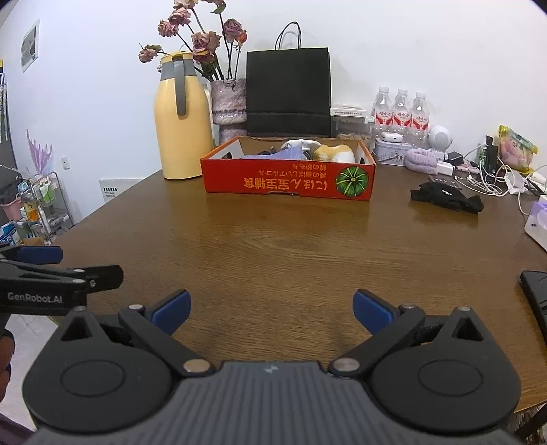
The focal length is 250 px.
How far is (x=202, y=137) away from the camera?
55.0cm

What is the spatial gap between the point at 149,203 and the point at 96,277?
356 mm

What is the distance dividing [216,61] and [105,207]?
0.503 metres

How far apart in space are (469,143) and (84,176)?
6.182ft

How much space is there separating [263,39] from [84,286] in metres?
0.844

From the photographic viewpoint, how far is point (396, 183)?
20.57 inches

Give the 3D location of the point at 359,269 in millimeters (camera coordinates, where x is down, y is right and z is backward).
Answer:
(46, 100, -286)

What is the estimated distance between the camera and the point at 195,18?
63.6 centimetres

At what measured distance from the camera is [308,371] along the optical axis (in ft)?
0.176

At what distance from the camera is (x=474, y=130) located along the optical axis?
1.983 feet

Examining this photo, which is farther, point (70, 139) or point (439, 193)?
point (70, 139)

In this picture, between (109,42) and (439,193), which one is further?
(109,42)

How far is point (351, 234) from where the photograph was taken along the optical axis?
34.9 cm

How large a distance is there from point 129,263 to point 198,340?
0.557ft

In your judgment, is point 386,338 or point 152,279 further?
point 152,279

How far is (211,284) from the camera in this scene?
273 millimetres

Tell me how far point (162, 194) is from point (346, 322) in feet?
1.464

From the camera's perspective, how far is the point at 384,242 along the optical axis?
32.9cm

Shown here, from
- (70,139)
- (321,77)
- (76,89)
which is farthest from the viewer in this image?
(70,139)

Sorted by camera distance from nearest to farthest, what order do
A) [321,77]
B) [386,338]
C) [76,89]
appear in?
[386,338], [321,77], [76,89]

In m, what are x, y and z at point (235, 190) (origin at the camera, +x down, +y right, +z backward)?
(-0.075, -0.075, -0.482)

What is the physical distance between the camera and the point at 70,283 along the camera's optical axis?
11.4 centimetres

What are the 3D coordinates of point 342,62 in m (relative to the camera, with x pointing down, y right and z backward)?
(-0.515, 0.210, -0.642)
